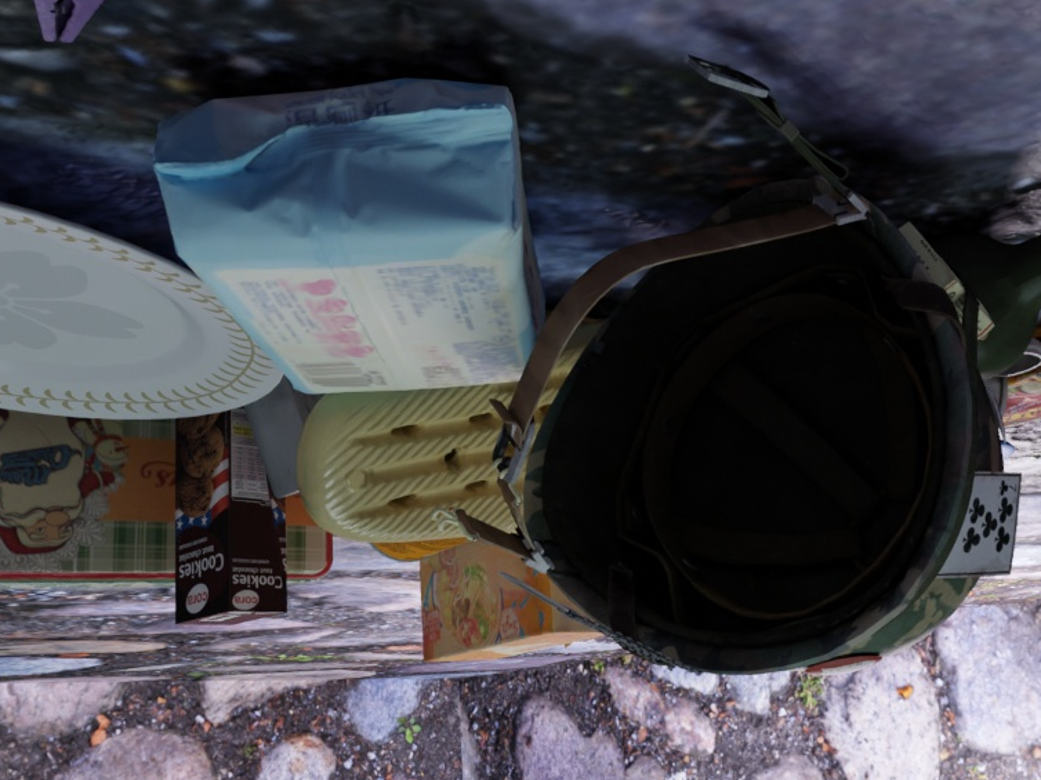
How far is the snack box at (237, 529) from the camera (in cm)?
65.4
